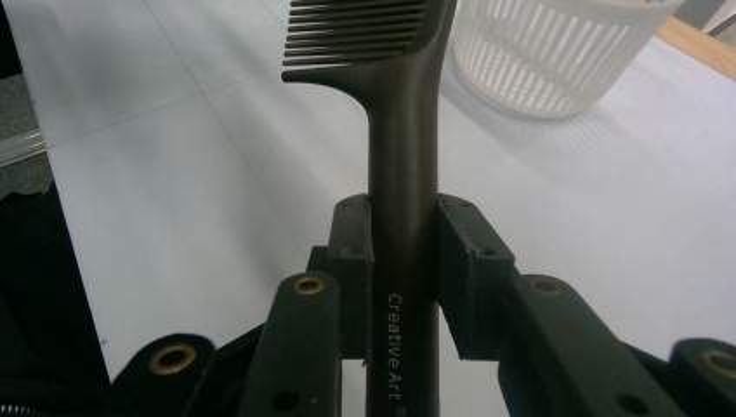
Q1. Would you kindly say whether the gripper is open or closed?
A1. Closed around an object

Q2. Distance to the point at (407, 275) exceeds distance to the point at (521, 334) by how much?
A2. 0.024 m

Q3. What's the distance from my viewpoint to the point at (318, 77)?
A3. 0.090 m

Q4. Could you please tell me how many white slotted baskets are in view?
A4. One

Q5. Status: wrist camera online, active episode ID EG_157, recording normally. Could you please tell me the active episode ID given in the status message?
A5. The active episode ID is EG_157.

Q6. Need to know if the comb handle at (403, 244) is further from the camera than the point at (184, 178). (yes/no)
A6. no

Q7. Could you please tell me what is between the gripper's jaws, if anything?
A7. A dark comb, by its handle

